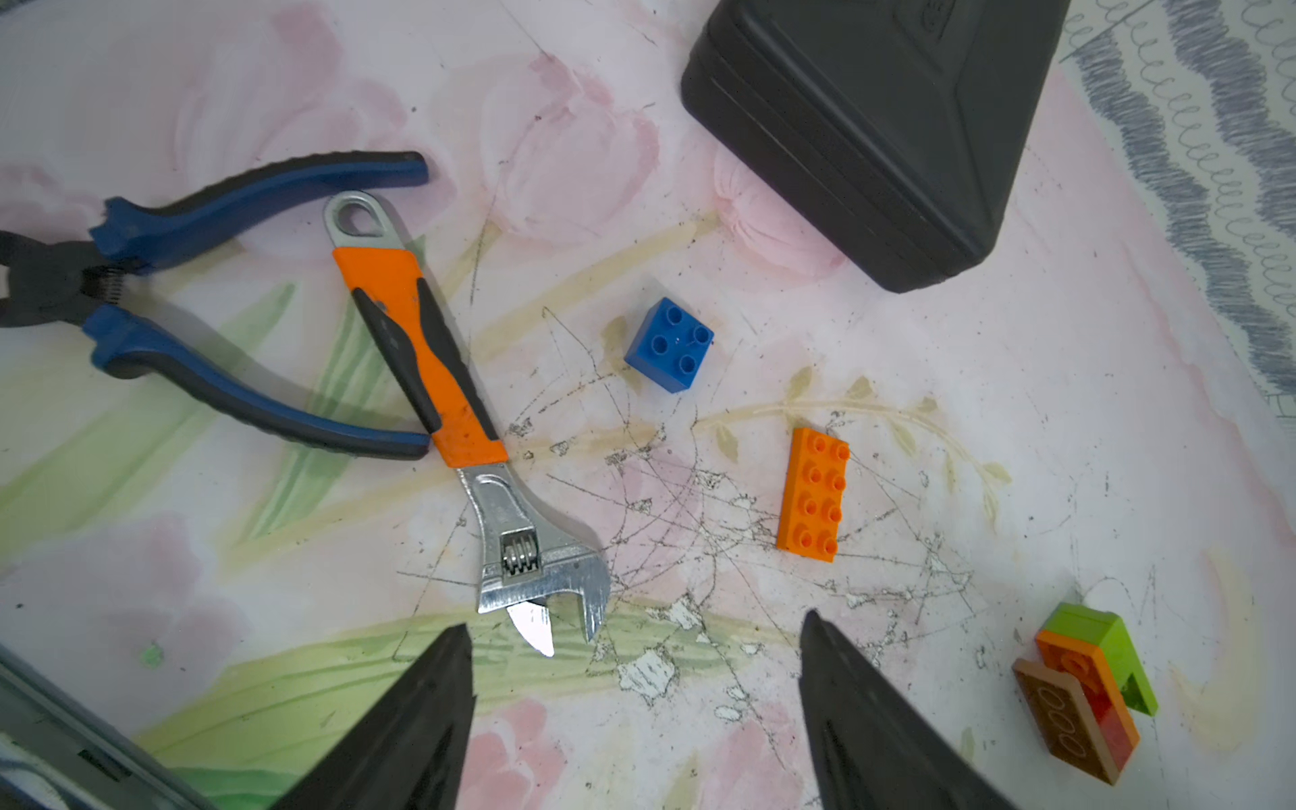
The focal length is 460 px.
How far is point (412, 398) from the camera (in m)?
0.18
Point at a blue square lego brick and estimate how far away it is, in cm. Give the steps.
Location: (672, 341)
Endpoints: (650, 378), (691, 316)
Size in the image = sqrt((691 - 650)^2 + (378 - 316)^2) = 74 px
True size ≈ 3.6 cm
Depth = focal length * true size / size in the image = 460 * 3.6 / 74 = 22.4 cm
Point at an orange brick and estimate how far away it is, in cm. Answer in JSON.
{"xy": [817, 465], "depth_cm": 24.9}
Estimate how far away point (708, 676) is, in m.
0.22
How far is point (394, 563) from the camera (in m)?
0.18
